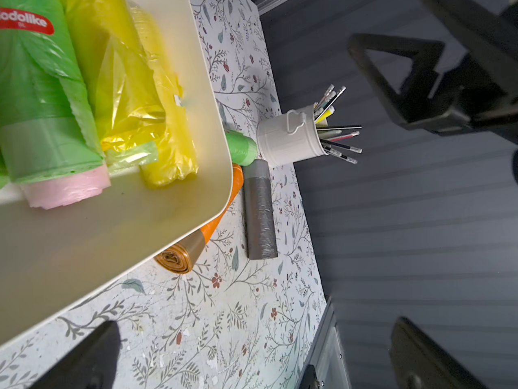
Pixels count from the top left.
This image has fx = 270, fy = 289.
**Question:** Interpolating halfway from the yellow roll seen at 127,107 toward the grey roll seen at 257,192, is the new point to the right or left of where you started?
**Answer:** Right.

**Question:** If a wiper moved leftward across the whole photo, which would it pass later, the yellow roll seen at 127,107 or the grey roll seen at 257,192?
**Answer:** The yellow roll.

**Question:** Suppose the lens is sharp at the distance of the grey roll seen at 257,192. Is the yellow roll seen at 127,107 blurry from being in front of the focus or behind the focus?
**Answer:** In front of the focus.

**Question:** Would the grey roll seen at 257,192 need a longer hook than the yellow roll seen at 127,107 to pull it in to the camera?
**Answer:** Yes.

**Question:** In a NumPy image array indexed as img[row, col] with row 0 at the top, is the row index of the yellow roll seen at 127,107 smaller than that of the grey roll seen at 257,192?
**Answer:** Yes.

